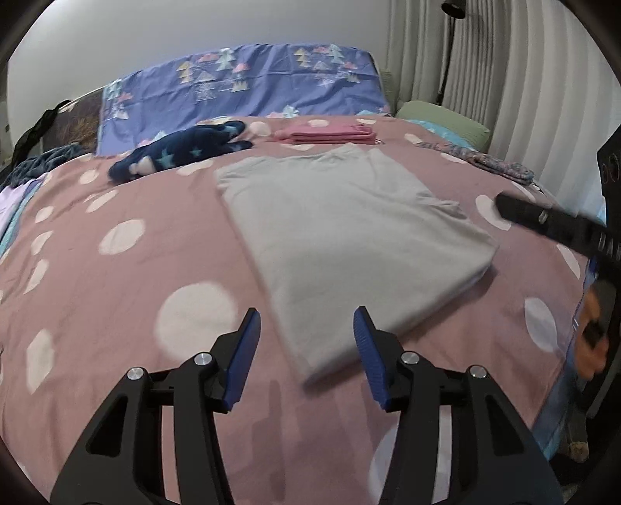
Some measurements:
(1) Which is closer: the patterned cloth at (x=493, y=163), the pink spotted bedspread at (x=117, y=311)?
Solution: The pink spotted bedspread.
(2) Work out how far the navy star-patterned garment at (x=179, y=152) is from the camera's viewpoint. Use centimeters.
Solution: Approx. 43.7 cm.
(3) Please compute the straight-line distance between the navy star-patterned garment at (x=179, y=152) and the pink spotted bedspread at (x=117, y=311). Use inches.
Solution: Approx. 15.9 in.
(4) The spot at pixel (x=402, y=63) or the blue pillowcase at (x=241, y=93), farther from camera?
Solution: The spot at pixel (x=402, y=63).
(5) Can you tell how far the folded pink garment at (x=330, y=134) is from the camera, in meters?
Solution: Approx. 0.456 m.
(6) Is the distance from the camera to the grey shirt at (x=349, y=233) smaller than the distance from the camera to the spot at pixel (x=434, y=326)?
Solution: No.
